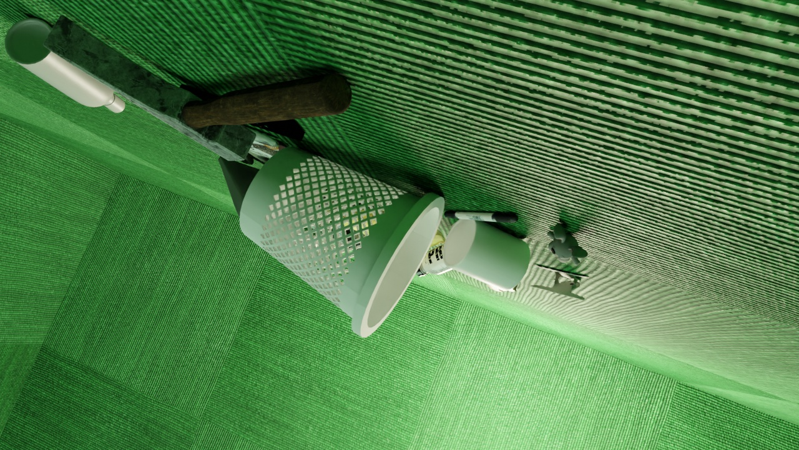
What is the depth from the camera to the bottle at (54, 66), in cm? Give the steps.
Opposite edges: (24, 19), (117, 112)
True size across the view ≈ 16.0 cm
Size in the image = √((117 − 24)² + (112 − 19)²) = 132 px
Focal length ≈ 570 px
Depth = focal length × true size / size in the image = 570 × 16.0 / 132 = 69.1 cm
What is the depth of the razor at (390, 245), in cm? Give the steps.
Opposite edges: (353, 236), (431, 244)
True size across the view ≈ 12.8 cm
Size in the image = √((431 − 353)² + (244 − 236)²) = 78 px
Depth = focal length × true size / size in the image = 570 × 12.8 / 78 = 93.5 cm
